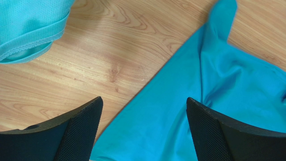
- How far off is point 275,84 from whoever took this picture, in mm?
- ~328mm
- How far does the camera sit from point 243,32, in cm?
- ~28.0cm
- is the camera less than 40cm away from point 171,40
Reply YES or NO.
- YES
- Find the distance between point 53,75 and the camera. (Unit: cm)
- ~25.1cm
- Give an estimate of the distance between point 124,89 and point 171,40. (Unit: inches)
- ~5.0in
